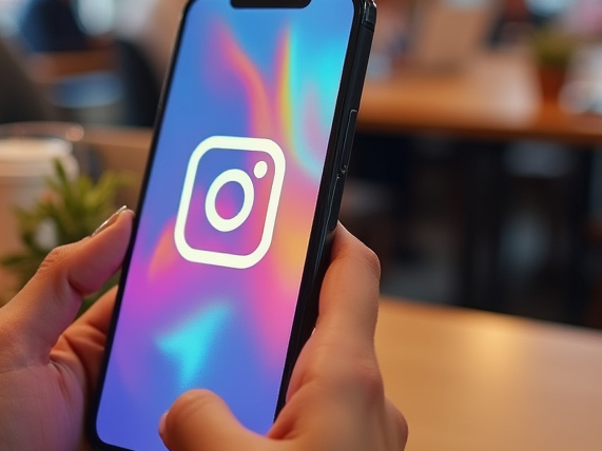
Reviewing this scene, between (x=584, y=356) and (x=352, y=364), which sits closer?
(x=352, y=364)

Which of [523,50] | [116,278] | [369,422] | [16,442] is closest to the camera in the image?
[369,422]

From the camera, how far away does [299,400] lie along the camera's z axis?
0.48m

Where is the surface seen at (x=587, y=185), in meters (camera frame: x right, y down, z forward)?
(1.04, -0.14, 3.53)

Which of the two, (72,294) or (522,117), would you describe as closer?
(72,294)

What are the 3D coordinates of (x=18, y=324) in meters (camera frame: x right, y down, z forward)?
(-0.17, 0.06, 0.58)

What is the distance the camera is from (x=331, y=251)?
0.60 m

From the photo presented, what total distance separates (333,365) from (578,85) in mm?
3087

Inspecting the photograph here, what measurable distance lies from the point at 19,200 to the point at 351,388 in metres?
0.64

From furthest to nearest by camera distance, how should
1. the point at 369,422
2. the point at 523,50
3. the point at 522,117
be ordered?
the point at 523,50 → the point at 522,117 → the point at 369,422

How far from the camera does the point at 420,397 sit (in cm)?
94

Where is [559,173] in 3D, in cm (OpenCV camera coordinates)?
(109, -22, 411)

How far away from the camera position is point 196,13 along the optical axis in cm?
71

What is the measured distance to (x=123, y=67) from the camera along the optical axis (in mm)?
3599

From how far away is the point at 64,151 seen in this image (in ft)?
3.51

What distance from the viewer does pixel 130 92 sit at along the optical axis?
361 cm

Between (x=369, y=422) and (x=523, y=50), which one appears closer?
(x=369, y=422)

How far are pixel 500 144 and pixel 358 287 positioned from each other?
9.14 feet

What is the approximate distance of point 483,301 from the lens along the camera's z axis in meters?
3.32

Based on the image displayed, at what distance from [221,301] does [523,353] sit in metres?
0.54

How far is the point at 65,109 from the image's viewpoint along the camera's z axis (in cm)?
422

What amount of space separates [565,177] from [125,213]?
12.0 ft

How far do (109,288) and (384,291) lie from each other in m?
3.12
